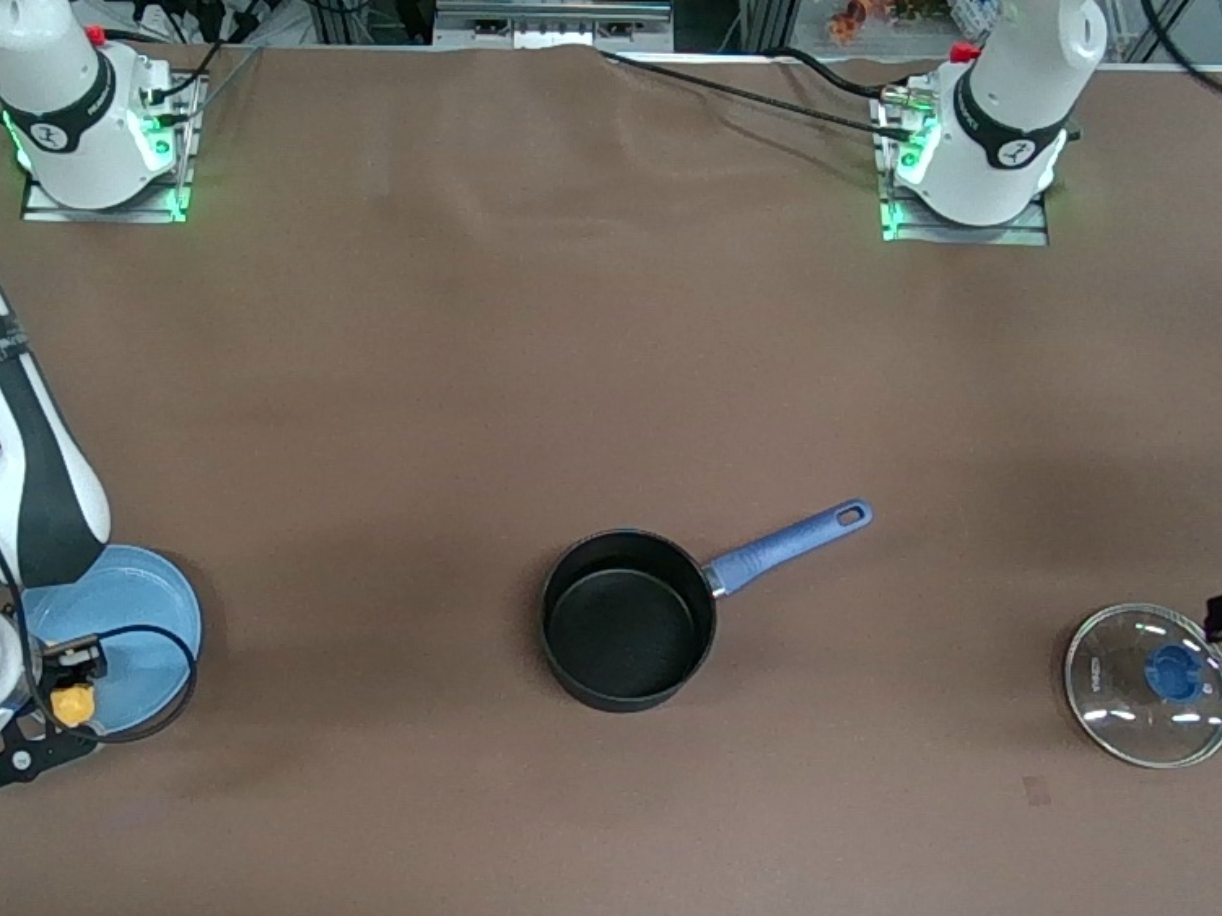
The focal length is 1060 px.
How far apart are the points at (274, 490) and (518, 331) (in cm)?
32.9
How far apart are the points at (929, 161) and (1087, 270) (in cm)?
22.5
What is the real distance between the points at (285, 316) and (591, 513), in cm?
42.2
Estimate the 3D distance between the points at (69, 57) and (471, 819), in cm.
88.0
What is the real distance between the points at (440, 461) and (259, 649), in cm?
27.8
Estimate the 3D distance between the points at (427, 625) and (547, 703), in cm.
14.9
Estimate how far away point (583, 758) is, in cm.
105.3
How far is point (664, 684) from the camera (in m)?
1.071
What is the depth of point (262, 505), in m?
1.140
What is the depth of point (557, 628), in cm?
108.6
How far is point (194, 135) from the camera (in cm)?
129.1
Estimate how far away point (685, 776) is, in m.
1.047
